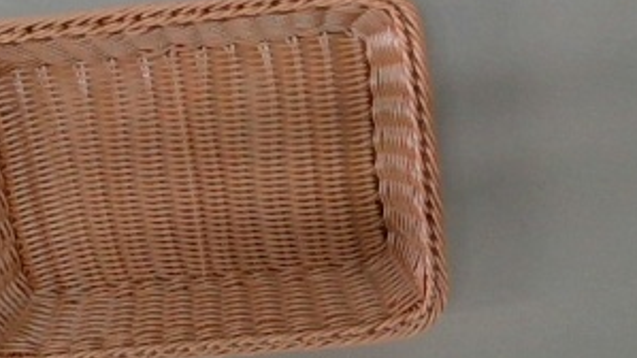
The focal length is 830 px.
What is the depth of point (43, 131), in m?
0.593
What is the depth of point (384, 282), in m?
0.582
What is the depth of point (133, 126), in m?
0.591
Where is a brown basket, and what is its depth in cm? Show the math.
Position in the image: (192, 180)
Edge pixels: (154, 5), (189, 357)
Apparent size = √((189 - 154)² + (357 - 5)²) = 354 px
Actual size ≈ 23.9 cm
Distance from the camera = focal length × actual size / apparent size = 830 × 23.9 / 354 = 56.0 cm
